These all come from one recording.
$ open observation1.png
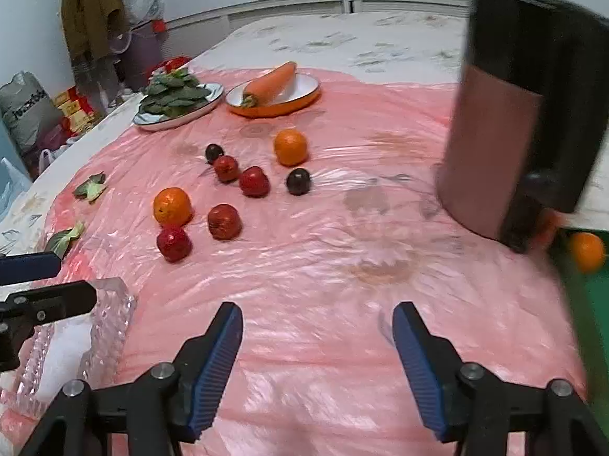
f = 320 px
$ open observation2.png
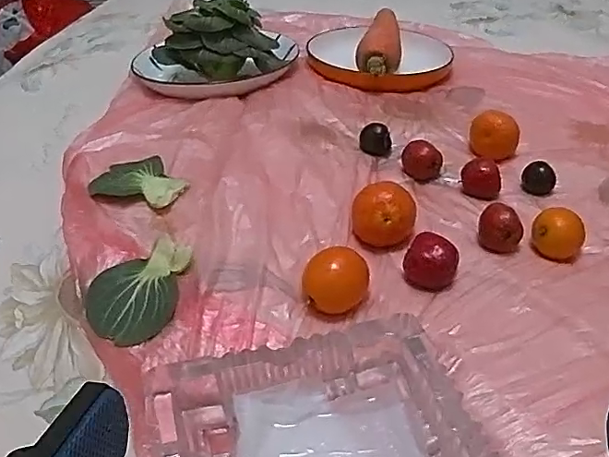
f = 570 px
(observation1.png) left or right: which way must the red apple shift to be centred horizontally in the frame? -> right
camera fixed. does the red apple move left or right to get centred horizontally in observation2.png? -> left
